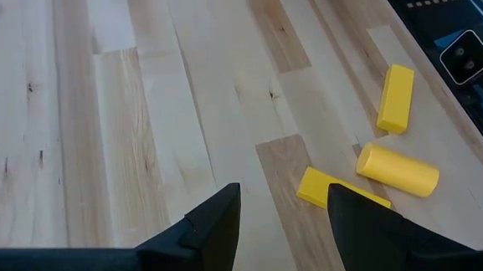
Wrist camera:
Operator: How far do the arm's fingertips sit from the yellow block located at 393,115 in metres?
Robot: 0.200 m.
